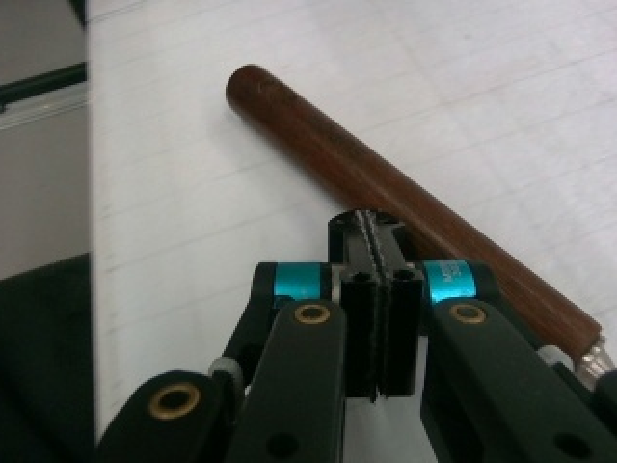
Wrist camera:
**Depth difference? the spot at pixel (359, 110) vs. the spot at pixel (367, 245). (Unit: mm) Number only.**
58

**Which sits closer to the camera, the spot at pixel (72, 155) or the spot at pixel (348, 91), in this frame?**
spot at pixel (348, 91)

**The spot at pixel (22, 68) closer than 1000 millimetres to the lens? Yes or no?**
no

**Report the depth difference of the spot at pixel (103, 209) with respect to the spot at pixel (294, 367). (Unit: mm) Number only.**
84

